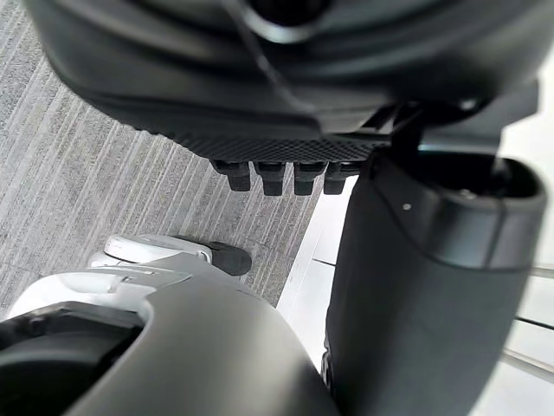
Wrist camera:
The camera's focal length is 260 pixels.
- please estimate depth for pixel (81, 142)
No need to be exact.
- The camera is 0.53 m from pixel (81, 142).
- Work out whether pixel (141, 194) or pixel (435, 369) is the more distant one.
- I'd go with pixel (141, 194).
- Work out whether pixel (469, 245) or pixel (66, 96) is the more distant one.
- Pixel (66, 96) is deeper.
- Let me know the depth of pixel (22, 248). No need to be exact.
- 0.52 m, roughly.
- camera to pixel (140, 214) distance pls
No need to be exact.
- Its depth is about 0.56 m.
